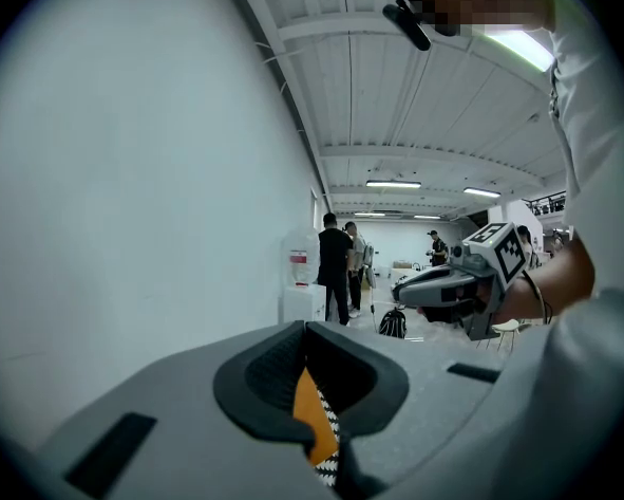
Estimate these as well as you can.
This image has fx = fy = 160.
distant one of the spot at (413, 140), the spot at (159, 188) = spot at (413, 140)
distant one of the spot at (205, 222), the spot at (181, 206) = spot at (205, 222)
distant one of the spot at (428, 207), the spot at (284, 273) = spot at (428, 207)
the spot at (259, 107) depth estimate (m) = 0.944
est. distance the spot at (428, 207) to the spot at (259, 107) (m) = 5.122
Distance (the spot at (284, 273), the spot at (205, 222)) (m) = 0.986
